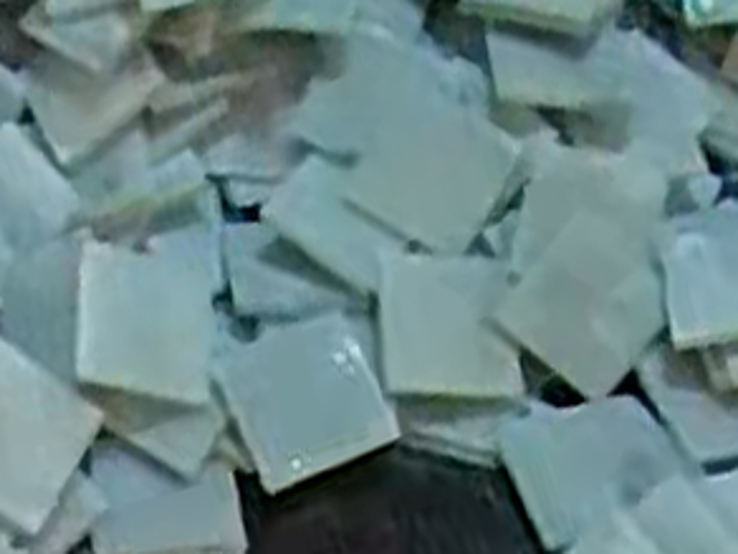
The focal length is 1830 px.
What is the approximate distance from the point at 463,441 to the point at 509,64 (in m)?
0.126

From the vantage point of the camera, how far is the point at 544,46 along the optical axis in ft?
2.010

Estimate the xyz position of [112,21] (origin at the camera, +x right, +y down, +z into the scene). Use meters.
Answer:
(-0.083, -0.083, 0.587)

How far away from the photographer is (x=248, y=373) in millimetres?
613

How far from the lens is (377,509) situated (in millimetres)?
603

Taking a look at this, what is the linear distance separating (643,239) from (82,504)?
0.663 feet

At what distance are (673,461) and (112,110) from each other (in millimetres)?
215

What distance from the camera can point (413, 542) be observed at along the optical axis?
1.944ft

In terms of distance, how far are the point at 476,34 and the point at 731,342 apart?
0.130 m

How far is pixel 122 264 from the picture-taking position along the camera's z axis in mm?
614

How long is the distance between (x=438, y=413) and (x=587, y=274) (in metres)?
0.067

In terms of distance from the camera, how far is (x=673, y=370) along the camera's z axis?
0.610 meters

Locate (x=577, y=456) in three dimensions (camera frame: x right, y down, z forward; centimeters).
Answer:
(6.8, 5.8, 60.9)

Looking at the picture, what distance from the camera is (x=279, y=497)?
60.8 centimetres

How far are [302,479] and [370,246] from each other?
0.083 m

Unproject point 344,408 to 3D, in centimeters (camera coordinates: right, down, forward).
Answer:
(-0.8, 4.3, 61.1)

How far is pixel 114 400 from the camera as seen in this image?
59.8 cm

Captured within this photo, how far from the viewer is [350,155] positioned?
610mm
